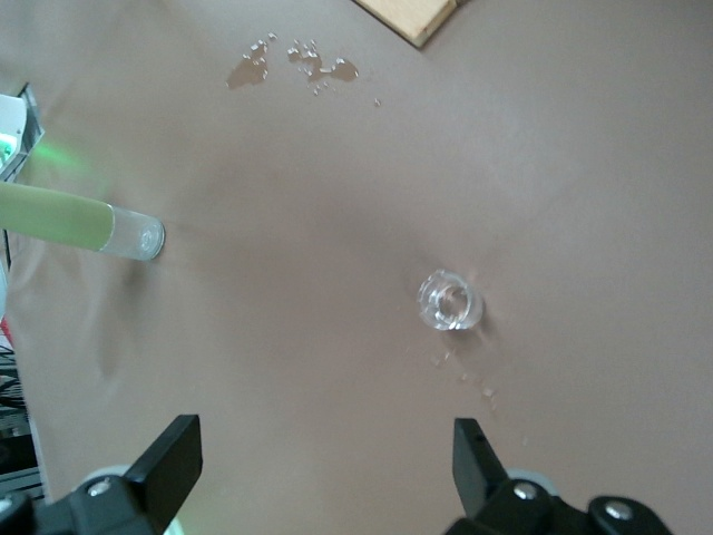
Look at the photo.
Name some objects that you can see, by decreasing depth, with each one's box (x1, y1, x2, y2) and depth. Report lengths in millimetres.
1. clear shot glass: [99, 205, 165, 261]; 640 mm
2. clear shot glass: [418, 270, 485, 331]; 430 mm

